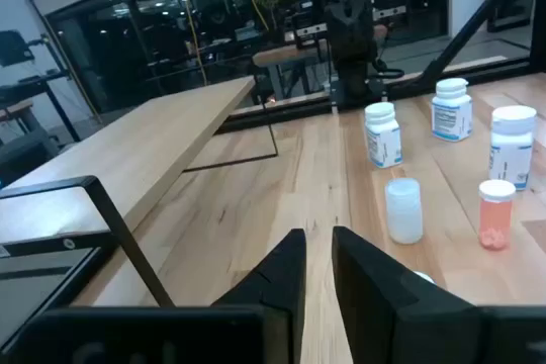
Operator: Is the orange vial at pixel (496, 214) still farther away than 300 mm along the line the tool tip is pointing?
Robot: No.
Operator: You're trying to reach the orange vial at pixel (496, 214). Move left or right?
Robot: Hmm, right.
